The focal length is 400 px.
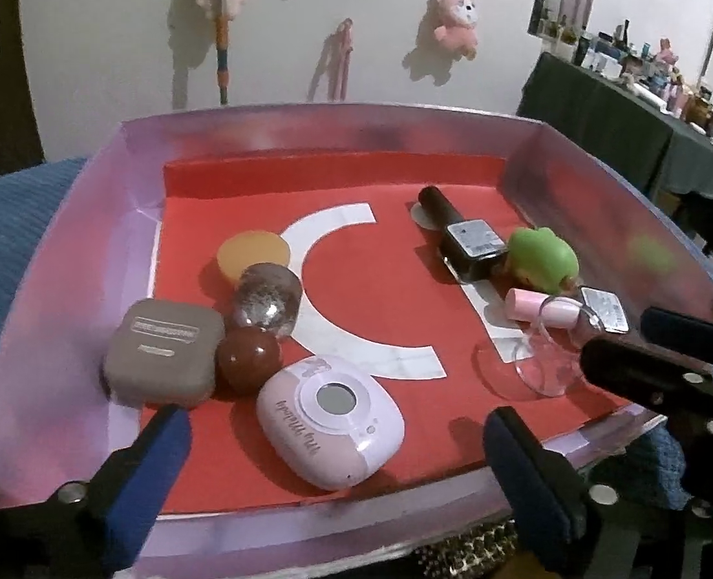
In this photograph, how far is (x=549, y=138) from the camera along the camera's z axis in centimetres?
27.6

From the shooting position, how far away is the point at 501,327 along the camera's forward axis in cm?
20.7

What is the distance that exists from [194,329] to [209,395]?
0.028 metres

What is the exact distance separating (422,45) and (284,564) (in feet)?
4.701

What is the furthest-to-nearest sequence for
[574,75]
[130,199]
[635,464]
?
[574,75] → [130,199] → [635,464]

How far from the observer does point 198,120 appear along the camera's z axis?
213 millimetres

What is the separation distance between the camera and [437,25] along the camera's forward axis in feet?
3.681

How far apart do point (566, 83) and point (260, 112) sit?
1395 mm

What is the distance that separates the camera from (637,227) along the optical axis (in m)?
0.213

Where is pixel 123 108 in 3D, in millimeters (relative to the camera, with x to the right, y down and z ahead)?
(-760, -609, 1057)

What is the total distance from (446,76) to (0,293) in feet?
4.744

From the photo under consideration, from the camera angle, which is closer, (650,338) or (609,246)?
(650,338)

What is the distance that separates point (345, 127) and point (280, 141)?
4.3cm

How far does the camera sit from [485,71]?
1277 millimetres

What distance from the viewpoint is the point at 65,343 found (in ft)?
0.383

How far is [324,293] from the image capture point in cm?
20.8

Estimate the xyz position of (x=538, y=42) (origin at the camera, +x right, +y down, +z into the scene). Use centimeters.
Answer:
(72.1, -95.9, 122.0)

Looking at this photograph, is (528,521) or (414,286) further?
(414,286)

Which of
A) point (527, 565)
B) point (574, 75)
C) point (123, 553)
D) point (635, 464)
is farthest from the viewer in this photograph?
point (574, 75)

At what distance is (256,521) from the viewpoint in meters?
0.121

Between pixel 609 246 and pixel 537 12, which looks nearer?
pixel 609 246

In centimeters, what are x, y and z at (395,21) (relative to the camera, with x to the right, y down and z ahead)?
(13.8, -87.5, 109.0)

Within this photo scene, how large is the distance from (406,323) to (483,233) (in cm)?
7.9
